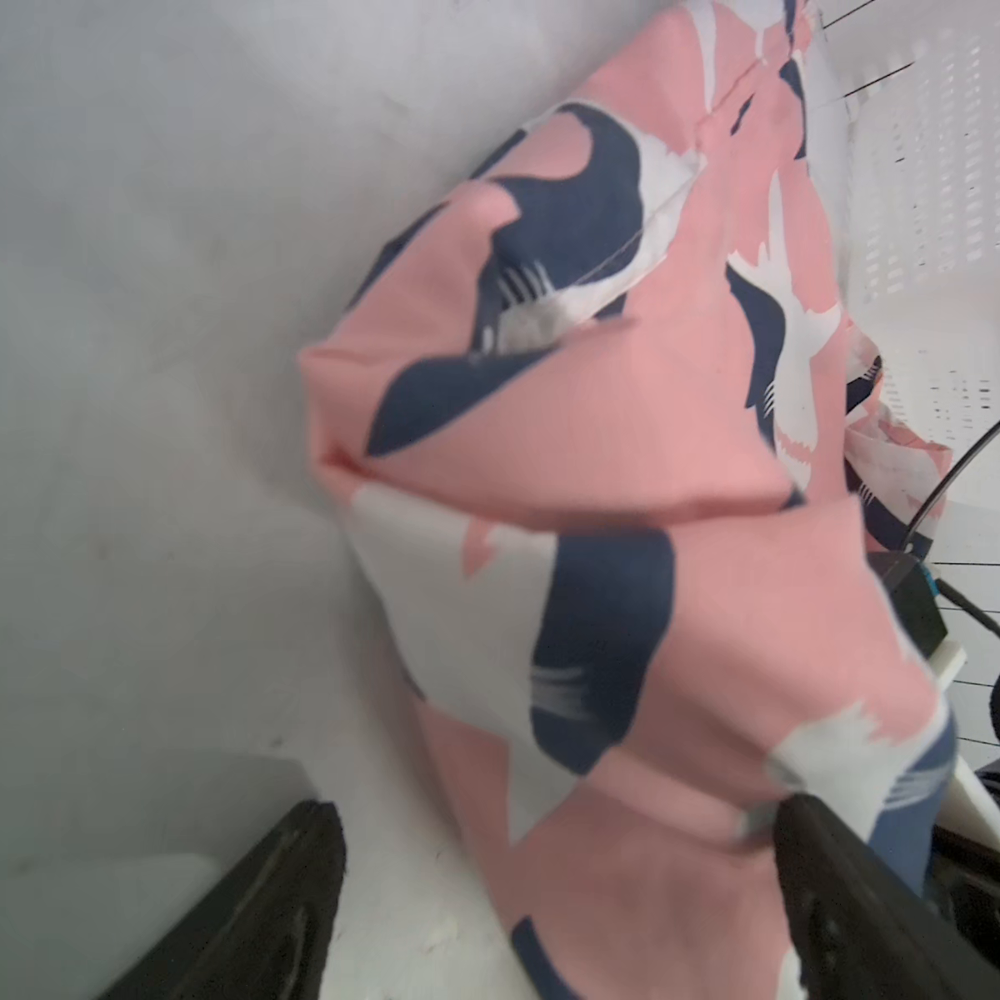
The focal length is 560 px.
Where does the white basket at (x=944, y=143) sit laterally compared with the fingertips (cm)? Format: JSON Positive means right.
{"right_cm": 25.7}
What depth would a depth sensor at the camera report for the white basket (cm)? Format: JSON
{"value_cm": 34.3}
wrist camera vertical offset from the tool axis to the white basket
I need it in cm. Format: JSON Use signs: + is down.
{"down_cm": -11.5}
